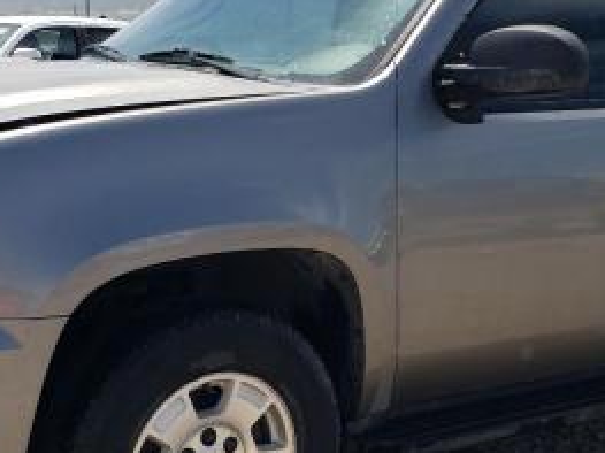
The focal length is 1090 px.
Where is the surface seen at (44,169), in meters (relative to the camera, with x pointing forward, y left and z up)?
(2.43, 0.57, 0.13)

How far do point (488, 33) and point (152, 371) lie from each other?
50.6 inches

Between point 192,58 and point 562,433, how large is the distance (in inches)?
86.4

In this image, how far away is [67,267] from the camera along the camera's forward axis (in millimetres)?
2415

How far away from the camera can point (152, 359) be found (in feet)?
8.43

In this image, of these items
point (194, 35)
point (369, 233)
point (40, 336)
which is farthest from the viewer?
point (194, 35)

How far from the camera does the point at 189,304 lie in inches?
108

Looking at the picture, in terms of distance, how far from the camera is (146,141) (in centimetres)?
257

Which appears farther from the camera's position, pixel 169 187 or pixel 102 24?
pixel 102 24

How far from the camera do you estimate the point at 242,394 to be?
2.76 m

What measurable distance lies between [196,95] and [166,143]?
22 cm

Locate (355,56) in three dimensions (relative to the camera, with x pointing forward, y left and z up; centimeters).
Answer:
(305, -15, 47)

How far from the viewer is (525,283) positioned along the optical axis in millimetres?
3211

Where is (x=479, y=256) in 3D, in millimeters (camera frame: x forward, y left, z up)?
(3087, -499, -85)

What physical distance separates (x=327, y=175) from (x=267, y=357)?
19.1 inches

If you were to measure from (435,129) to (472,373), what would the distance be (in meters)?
0.76

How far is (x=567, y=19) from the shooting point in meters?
3.41

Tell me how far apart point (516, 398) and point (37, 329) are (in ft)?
5.23

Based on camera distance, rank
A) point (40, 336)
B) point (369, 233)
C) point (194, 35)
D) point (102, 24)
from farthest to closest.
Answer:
point (102, 24)
point (194, 35)
point (369, 233)
point (40, 336)

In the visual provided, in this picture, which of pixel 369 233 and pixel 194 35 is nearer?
pixel 369 233

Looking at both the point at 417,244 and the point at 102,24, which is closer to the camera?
the point at 417,244

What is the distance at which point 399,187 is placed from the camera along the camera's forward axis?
9.55ft

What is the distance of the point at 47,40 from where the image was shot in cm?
1077
